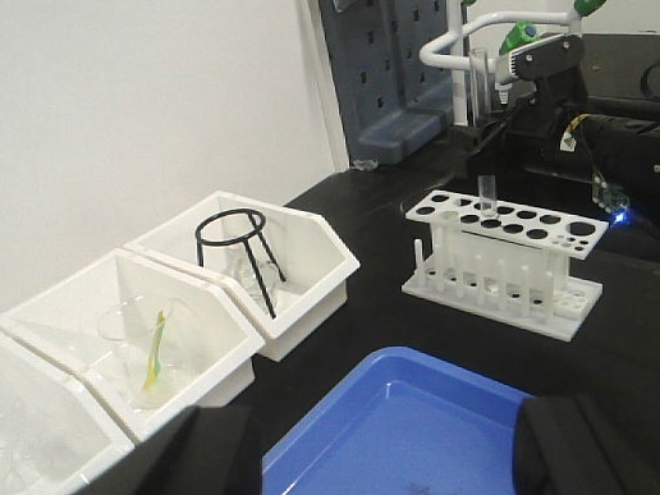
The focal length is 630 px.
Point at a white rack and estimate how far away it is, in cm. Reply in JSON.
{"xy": [504, 256], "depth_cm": 69.8}
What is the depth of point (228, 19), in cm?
86.3
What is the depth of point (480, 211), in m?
0.73
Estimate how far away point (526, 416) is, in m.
0.11
